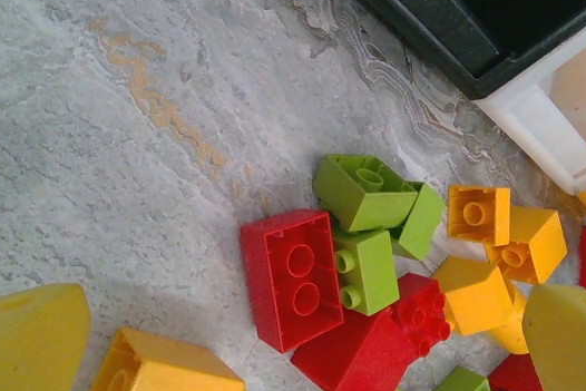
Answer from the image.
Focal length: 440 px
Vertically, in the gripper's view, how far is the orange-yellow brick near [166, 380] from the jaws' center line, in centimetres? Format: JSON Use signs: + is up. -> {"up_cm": -5.0}
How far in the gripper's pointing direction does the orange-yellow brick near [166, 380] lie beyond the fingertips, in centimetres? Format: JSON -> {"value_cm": 1.9}
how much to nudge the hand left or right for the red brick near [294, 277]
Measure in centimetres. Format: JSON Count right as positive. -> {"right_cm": -0.4}
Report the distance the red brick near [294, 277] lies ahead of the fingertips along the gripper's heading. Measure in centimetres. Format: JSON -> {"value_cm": 6.7}
